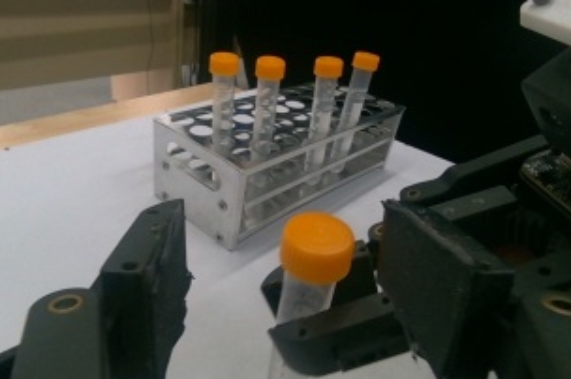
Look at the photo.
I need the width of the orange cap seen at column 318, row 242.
approx. 0.8 inches
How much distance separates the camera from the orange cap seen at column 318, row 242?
approx. 4.6 inches
